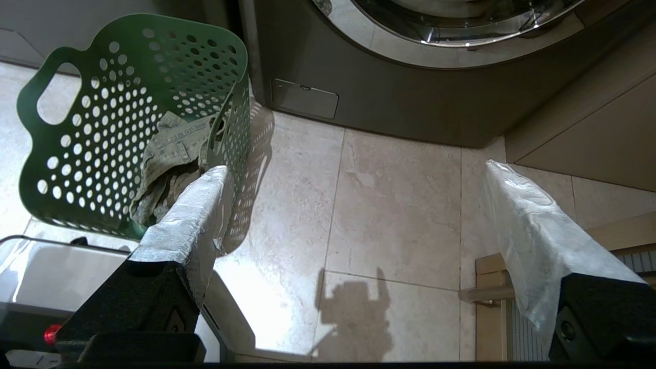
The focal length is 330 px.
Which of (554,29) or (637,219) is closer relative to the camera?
(637,219)

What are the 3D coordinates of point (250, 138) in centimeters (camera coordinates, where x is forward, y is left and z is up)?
(89.8, 21.6, 12.9)

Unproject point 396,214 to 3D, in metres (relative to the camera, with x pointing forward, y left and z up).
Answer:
(0.876, -0.179, -0.077)

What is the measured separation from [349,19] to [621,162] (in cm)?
82.4

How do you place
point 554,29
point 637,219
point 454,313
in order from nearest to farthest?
1. point 637,219
2. point 554,29
3. point 454,313

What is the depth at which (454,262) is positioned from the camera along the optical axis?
850mm

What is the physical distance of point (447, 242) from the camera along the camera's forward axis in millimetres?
866

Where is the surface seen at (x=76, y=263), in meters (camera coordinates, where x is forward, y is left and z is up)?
(0.504, 0.393, -0.121)

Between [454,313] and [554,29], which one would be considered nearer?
[554,29]

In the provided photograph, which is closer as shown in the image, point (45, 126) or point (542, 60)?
point (45, 126)

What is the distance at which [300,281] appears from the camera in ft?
2.591

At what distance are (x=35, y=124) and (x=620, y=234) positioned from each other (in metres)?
0.885

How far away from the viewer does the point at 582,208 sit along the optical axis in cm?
95.4

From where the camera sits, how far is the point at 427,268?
836 mm

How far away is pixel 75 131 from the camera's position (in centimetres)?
56.4

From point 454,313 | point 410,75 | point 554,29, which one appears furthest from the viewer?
point 454,313

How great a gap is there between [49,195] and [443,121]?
824mm

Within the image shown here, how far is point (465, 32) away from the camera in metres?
0.581

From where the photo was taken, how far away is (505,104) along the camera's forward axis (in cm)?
74.7

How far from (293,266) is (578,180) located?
0.878 m

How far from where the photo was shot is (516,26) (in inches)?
21.23

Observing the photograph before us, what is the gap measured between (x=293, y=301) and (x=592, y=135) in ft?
2.653

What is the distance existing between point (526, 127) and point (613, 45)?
12.53 inches
